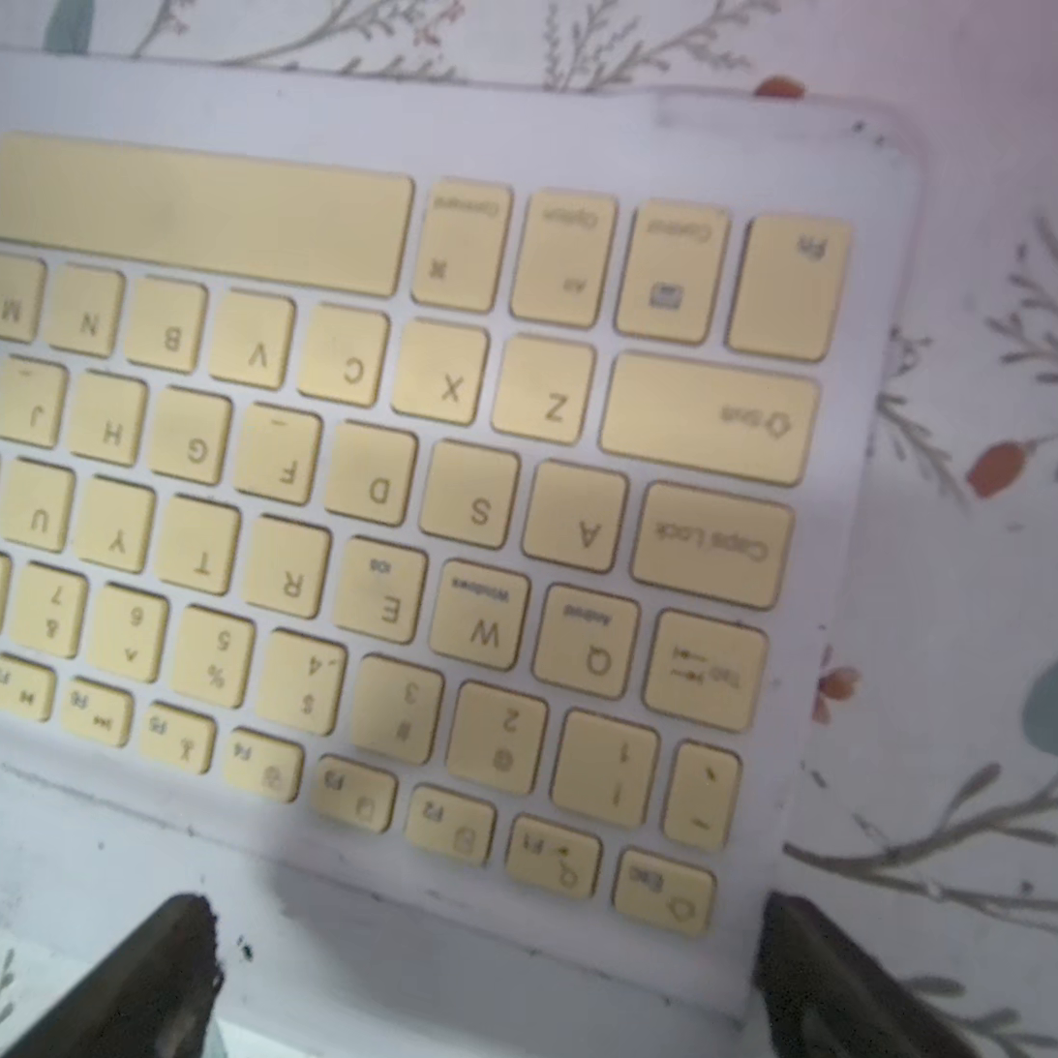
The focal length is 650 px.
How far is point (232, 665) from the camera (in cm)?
11.2
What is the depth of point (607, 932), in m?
0.101
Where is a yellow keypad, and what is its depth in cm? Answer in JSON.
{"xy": [258, 760], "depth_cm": 11.2}
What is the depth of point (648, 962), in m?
0.100
